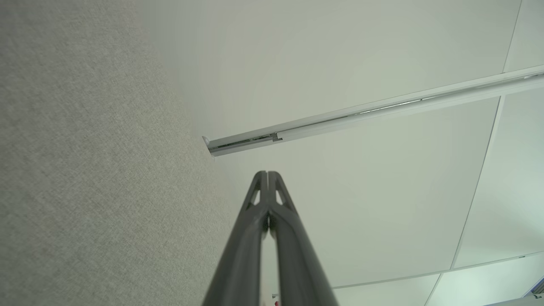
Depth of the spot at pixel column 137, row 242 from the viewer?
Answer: 7.5 inches
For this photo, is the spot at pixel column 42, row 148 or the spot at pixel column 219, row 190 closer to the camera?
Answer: the spot at pixel column 42, row 148
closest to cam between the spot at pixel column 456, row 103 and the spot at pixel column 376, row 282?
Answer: the spot at pixel column 456, row 103
